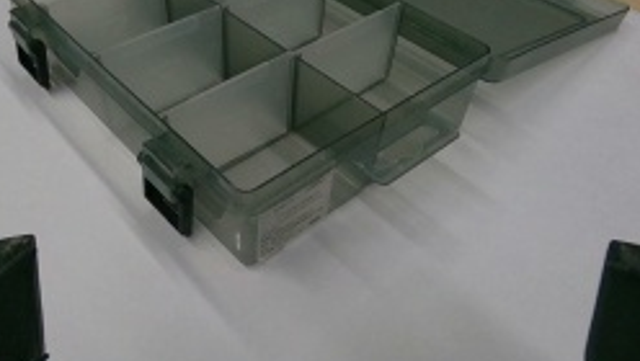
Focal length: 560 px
Estimate how far from the lens pixel (x=349, y=295) is.
=> 198 mm.
Compute the depth of pixel (x=184, y=333) in camera coordinates.
=> 181 mm.
I'd like to know which is nearer the camera: pixel (x=32, y=282) or pixel (x=272, y=86).
=> Pixel (x=32, y=282).
pixel (x=189, y=86) further from lens than pixel (x=532, y=333)
=> Yes.
Please verify whether the lens is less than 320 mm from pixel (x=517, y=184).
=> Yes.
